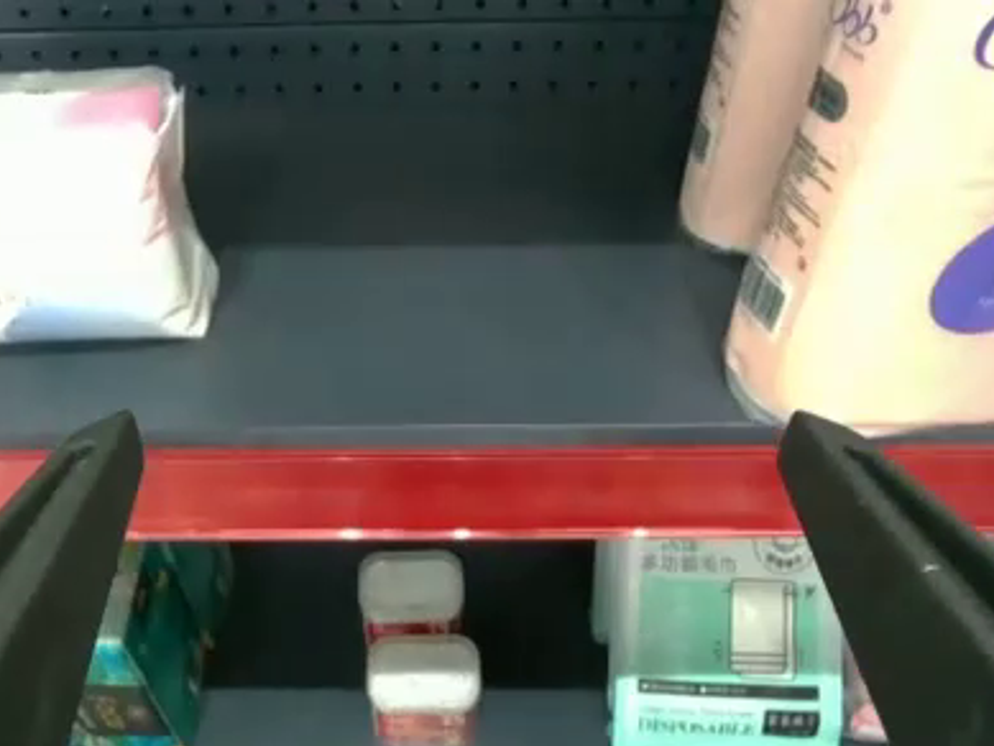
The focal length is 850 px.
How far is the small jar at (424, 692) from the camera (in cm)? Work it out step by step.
Actual size ≈ 7.8 cm
Opposite edges: (369, 692), (479, 692)
Apparent size = 479 − 369 = 110 px
Depth = focal length × actual size ÷ apparent size = 850 × 7.8 ÷ 110 = 60.3 cm
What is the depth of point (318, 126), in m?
0.501
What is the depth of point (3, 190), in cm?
31.0
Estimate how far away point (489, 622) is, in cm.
71.8
